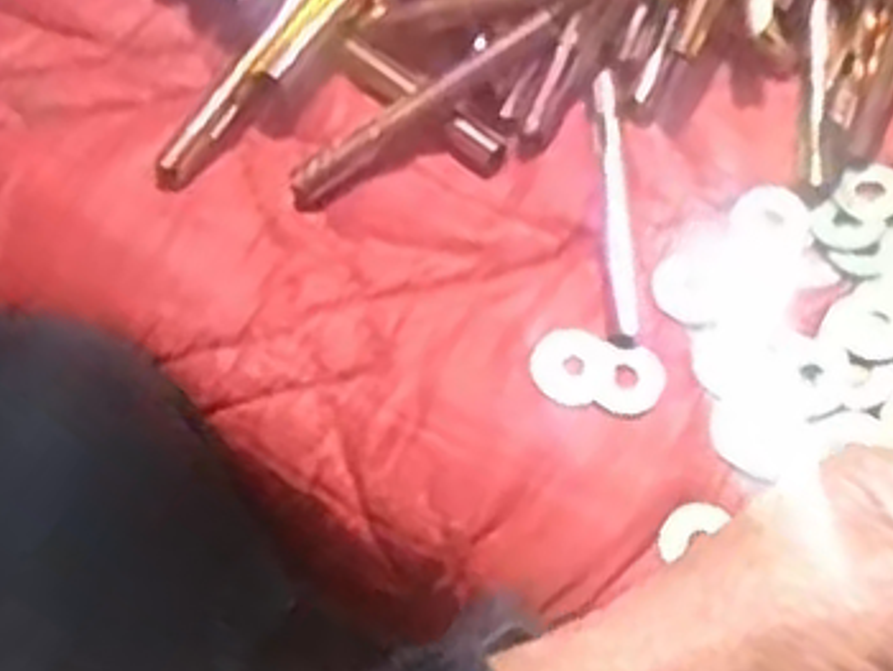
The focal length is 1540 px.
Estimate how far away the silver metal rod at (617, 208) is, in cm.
45.6
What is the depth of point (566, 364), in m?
0.431
